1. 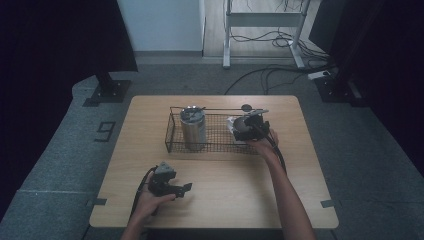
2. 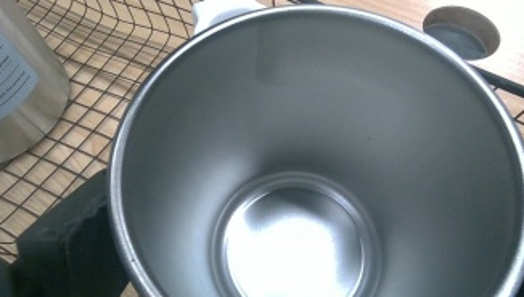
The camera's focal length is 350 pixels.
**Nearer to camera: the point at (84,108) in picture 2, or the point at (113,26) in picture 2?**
the point at (84,108) in picture 2

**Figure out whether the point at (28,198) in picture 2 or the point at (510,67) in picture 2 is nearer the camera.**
the point at (28,198) in picture 2

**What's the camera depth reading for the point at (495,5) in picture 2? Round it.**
0.24 m

